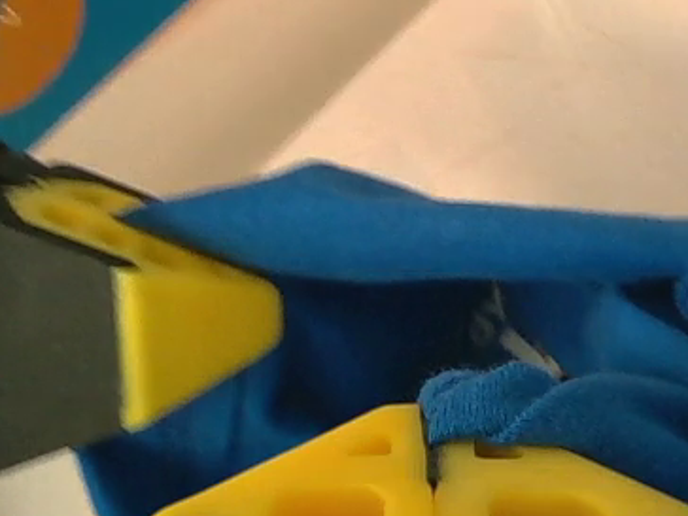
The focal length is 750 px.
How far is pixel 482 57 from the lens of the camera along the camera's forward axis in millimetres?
570

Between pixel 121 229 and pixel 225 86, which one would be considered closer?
pixel 121 229

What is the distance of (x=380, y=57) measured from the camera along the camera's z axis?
2.152 feet

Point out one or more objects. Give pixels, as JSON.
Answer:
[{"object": "shirt", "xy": [492, 397]}]

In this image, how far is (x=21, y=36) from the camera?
1.911ft

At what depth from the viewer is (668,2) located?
0.484 meters

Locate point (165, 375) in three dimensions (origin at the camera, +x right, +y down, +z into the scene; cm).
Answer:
(-3.7, 2.4, 16.5)

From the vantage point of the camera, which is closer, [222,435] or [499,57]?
[222,435]

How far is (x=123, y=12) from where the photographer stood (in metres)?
0.607

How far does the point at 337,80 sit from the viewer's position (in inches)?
28.55

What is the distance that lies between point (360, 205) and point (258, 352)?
4.3 centimetres

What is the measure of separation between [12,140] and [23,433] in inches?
19.75

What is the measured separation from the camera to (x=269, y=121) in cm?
71.3

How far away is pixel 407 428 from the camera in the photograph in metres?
0.085

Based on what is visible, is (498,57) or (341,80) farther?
(341,80)

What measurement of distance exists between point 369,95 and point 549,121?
0.625 feet

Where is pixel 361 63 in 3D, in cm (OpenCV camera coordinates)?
(1.8, -19.4, 72.8)

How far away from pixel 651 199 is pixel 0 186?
0.342m
